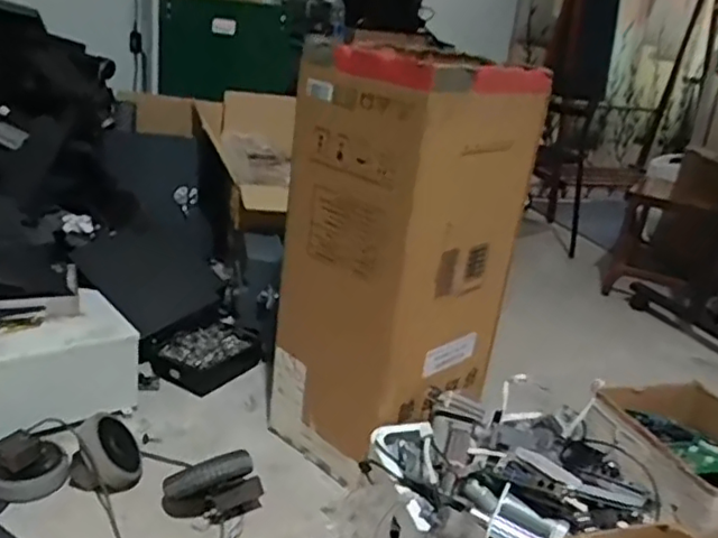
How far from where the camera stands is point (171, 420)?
1.535 metres

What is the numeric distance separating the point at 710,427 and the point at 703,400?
51 mm

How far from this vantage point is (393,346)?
50.49 inches

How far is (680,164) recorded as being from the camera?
252.7cm

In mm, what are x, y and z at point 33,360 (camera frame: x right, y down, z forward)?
(-631, 177, 1328)

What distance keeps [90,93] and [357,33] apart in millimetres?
943

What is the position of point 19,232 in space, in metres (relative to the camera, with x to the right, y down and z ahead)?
(-0.844, -0.091, 1.708)

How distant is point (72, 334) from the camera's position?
4.611ft

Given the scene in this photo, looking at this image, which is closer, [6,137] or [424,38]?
[6,137]

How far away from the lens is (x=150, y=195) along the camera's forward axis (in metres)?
2.104

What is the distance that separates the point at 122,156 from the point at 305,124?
3.559ft

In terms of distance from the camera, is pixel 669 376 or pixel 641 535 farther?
pixel 669 376

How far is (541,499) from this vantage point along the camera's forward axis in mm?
1036

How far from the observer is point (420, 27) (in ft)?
7.752

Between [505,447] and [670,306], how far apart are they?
129.6 centimetres

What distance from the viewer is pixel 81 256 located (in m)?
1.788

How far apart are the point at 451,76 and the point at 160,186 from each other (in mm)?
1270

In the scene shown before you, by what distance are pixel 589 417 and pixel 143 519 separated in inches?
32.74

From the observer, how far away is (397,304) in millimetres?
1251

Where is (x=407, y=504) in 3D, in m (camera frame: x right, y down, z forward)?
(0.079, 0.383, 1.113)

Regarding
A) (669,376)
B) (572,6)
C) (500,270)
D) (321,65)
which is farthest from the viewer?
(572,6)

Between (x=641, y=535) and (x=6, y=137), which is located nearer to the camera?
(x=641, y=535)

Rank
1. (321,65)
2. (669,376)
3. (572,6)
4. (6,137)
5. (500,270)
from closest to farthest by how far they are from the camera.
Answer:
1. (321,65)
2. (500,270)
3. (6,137)
4. (669,376)
5. (572,6)
